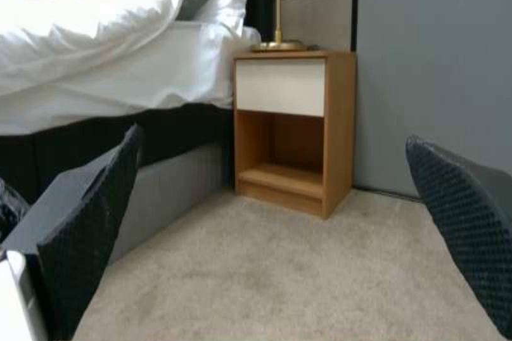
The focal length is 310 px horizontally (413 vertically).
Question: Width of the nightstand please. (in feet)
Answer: 1.5 ft

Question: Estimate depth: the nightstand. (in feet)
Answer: 4.3 ft

